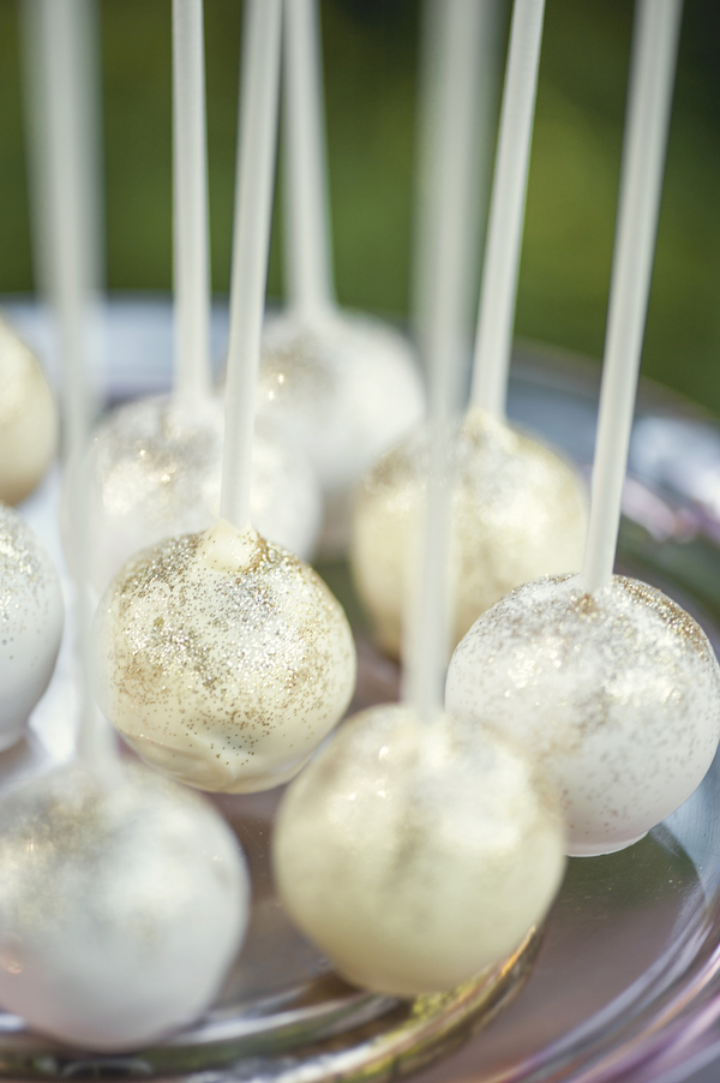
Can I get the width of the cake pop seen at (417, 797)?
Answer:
34 mm.
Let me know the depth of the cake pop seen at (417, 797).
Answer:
245 mm.
